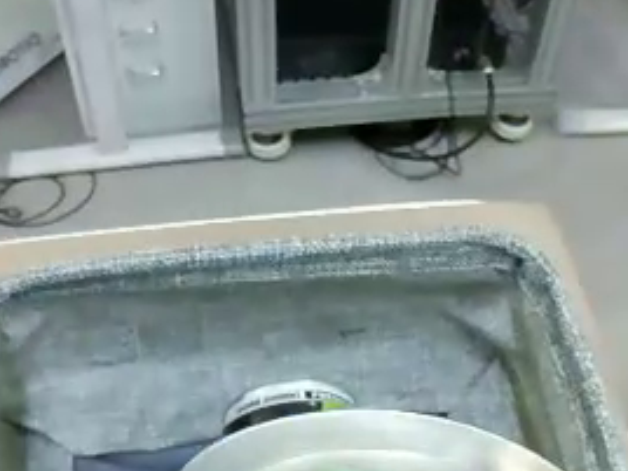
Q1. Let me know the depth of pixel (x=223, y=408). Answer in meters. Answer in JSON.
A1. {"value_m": 0.345}

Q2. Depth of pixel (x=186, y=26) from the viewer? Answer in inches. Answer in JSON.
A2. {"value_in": 59.0}

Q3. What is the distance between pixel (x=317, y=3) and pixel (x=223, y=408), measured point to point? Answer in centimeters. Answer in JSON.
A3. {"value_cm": 129.1}

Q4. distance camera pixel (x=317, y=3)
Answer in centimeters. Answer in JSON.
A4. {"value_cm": 153.4}

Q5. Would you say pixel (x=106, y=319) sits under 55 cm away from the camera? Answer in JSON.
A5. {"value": true}

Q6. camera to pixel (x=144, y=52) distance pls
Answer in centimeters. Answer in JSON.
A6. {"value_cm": 152.0}

